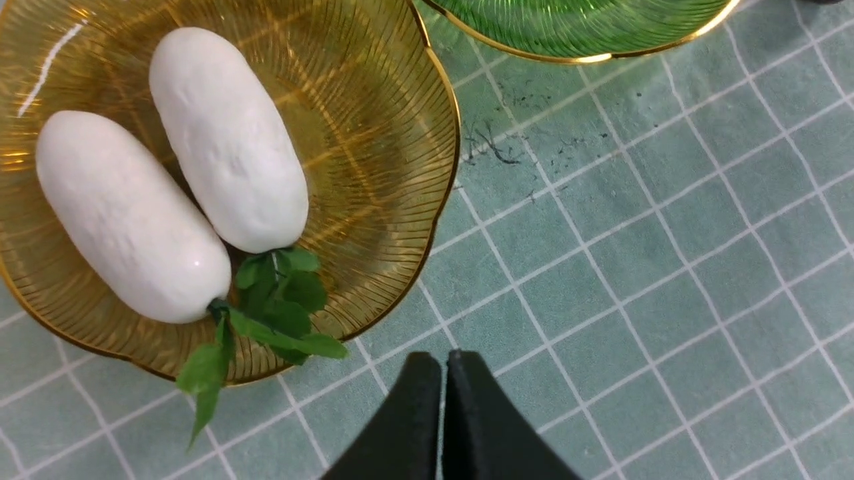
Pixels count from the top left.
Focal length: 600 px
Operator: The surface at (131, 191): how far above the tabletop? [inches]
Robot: approx. 1.9 inches
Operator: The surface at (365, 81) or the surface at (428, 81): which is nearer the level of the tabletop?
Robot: the surface at (365, 81)
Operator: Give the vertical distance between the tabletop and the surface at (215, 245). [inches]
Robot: approx. 1.6 inches
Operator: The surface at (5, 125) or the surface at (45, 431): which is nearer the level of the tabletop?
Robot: the surface at (45, 431)
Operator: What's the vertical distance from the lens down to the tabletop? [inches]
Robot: approx. 13.6 inches
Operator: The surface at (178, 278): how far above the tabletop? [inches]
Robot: approx. 2.1 inches
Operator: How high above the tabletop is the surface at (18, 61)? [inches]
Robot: approx. 1.2 inches
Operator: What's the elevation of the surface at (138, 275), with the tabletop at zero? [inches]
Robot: approx. 2.2 inches
